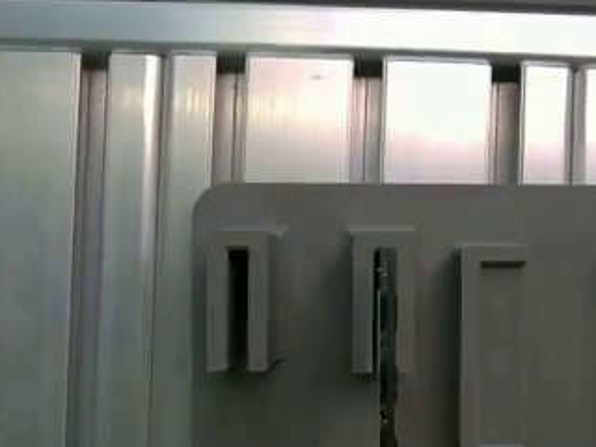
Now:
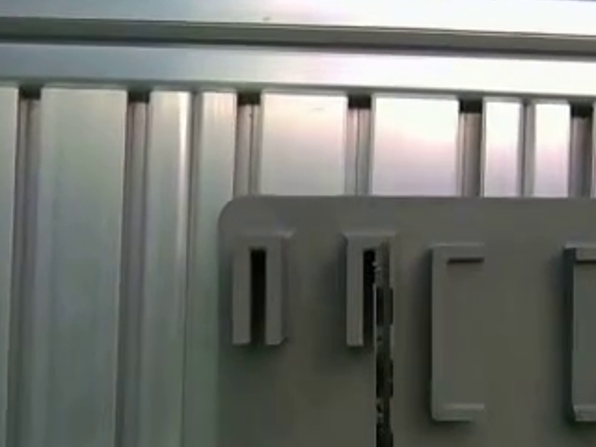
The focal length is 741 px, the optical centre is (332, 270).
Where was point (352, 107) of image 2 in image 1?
[359, 74]
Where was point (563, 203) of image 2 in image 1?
out of view
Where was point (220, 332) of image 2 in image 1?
[194, 352]
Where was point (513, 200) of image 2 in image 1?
[560, 188]
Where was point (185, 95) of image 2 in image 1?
[152, 60]
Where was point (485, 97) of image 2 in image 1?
[524, 62]
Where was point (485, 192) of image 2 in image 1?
[523, 179]
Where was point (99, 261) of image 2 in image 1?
[45, 264]
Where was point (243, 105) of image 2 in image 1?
[223, 72]
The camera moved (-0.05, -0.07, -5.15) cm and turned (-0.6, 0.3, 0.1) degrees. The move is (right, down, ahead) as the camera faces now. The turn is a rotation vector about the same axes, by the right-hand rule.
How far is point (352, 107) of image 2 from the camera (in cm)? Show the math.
Same point in image 1: (359, 74)
Lens distortion: small
Without the rotation = (359, 74) rotated by (0.6, -0.3, -0.1) degrees = (355, 66)
Disparity in y = 66 − 107 = -41 px
Pixels from centre = 66 − 270 = -204 px
Depth = (focal length × move down − pixels from centre × move ahead) ÷ disparity = (741 × (-0.07) − (-204) × (-5.15)) ÷ (-41) = (-51.87 − 1050.6) ÷ (-41) = -1102.47 ÷ (-41) = 26.9 cm
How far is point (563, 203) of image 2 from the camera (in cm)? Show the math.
Same point in image 1: out of view, so can't triangulate
Depth ≈ 25.5 cm
